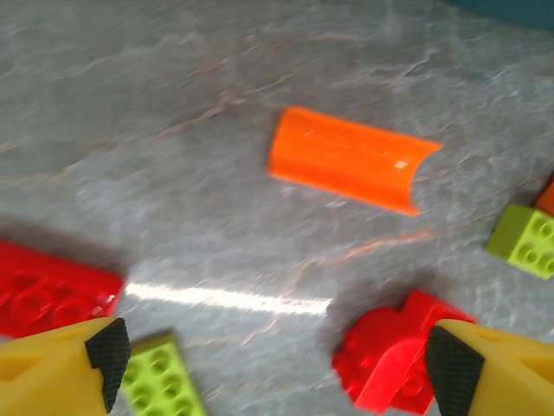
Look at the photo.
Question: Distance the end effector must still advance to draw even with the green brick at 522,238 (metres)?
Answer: Approx. 0.09 m.

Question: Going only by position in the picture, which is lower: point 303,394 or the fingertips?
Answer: Point 303,394.

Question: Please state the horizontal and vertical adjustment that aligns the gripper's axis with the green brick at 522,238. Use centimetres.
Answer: Right 13 cm, down 2 cm.

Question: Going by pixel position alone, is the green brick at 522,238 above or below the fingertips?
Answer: Above.

